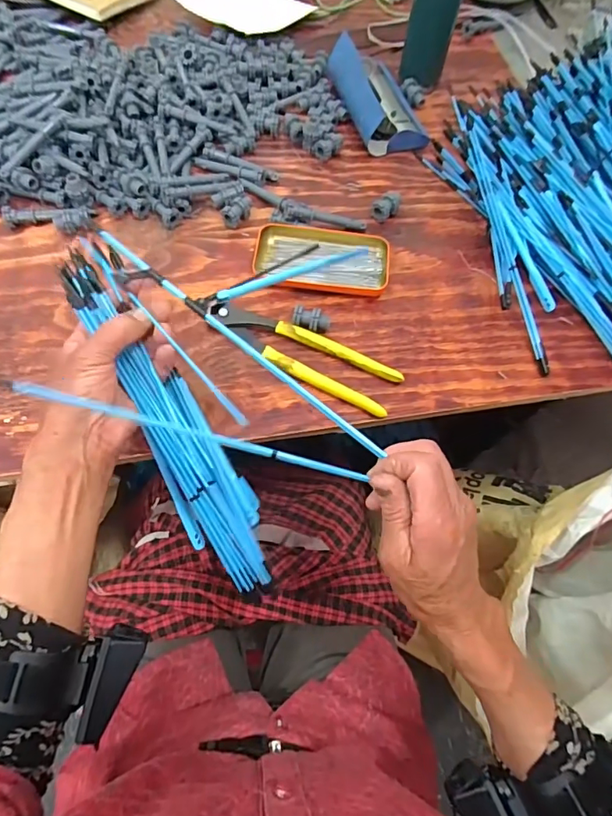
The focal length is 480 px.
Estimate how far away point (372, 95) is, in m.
0.598
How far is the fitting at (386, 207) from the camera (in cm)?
56.3
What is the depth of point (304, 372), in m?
0.467
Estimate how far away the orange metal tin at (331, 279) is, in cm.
52.7
